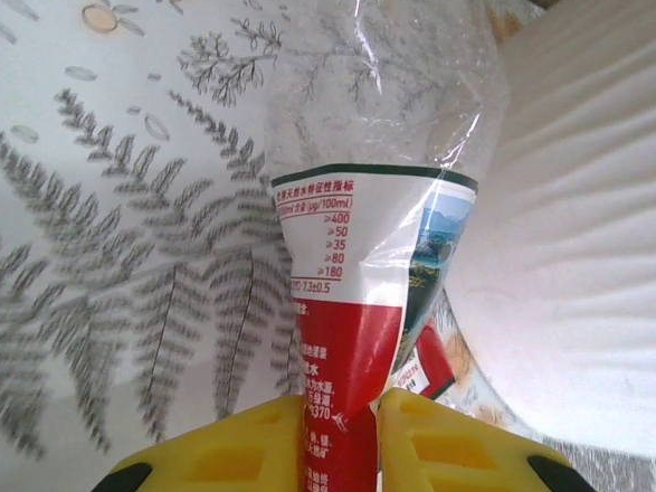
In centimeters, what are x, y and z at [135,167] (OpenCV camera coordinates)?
(-5.2, -2.1, 11.9)

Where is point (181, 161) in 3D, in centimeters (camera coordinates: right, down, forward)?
(-4.3, -2.5, 12.7)

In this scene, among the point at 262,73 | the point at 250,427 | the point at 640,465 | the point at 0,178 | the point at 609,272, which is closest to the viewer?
the point at 250,427

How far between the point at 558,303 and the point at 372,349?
0.329ft

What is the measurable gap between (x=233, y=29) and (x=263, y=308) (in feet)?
0.313

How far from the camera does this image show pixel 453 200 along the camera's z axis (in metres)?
0.084

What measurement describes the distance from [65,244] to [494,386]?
17.3cm

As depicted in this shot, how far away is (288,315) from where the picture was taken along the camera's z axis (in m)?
0.138

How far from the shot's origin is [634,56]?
0.129 meters

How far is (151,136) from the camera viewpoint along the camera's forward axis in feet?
0.405

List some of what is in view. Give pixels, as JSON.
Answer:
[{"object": "clear plastic bottle", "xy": [371, 242]}]

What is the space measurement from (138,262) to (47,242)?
0.021 metres

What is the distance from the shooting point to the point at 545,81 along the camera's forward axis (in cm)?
15.4

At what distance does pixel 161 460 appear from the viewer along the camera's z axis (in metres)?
0.065

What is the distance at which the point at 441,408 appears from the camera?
80 mm

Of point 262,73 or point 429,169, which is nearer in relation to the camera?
point 429,169

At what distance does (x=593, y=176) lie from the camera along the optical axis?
0.438ft

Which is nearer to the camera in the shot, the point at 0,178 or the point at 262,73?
the point at 0,178
